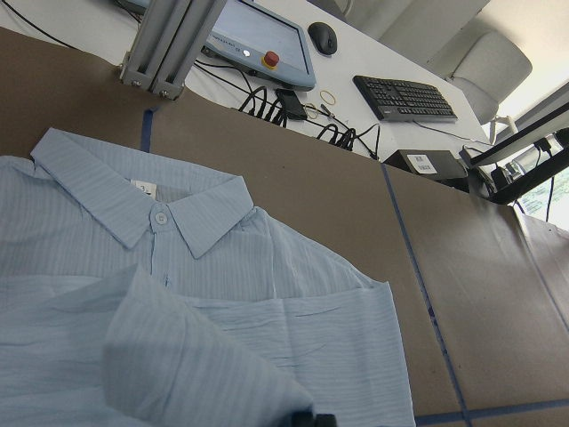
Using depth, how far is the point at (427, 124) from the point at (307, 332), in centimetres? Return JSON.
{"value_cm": 93.2}
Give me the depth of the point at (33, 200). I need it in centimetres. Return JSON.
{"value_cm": 34.9}
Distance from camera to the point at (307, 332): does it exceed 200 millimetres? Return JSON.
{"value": true}
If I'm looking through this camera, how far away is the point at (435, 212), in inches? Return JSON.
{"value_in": 28.6}
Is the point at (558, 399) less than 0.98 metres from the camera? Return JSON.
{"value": true}
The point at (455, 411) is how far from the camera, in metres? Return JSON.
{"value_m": 0.494}
